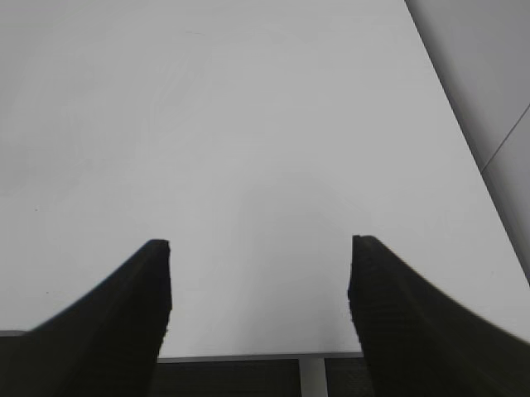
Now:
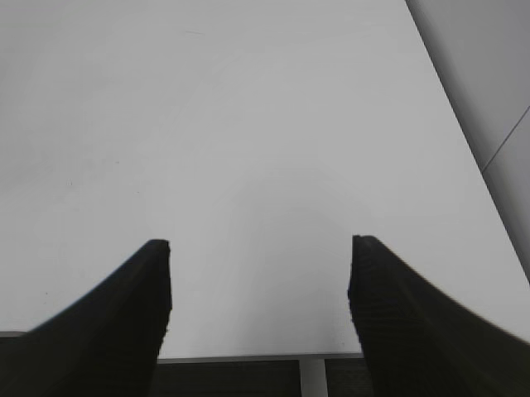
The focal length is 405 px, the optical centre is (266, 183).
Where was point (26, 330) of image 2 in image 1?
[27, 329]
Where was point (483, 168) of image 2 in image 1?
[482, 168]
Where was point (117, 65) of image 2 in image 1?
[117, 66]
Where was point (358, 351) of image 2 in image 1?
[359, 350]
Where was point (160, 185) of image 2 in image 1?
[160, 185]
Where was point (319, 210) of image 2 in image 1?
[319, 210]
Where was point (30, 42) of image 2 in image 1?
[31, 42]
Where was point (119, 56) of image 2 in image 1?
[120, 56]
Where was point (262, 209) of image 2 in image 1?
[262, 209]
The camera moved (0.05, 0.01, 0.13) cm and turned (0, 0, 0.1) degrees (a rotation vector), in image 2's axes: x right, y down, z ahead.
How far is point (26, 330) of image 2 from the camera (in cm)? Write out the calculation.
Same point in image 1: (27, 329)
Lens distortion: small
Corrected for the turn = (27, 329) rotated by (0, 0, -0.1) degrees = (27, 329)
Parallax in x = 27 - 26 = 1 px, too small to triangulate
Depth: about 33.6 cm
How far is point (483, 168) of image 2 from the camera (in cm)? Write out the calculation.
Same point in image 1: (482, 168)
Lens distortion: small
Corrected for the turn = (482, 168) rotated by (0, 0, -0.1) degrees = (482, 168)
Parallax in x = 482 - 483 = -1 px, too small to triangulate
Depth: about 49.3 cm
